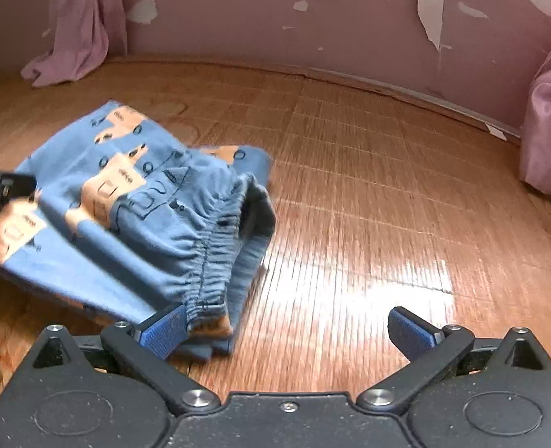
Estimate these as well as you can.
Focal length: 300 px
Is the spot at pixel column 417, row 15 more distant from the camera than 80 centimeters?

Nope

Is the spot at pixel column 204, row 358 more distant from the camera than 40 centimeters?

Nope

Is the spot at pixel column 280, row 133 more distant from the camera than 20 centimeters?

Yep

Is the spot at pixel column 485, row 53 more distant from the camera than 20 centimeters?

Yep

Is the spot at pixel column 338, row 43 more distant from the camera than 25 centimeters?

Yep

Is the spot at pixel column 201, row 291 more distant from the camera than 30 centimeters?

Nope

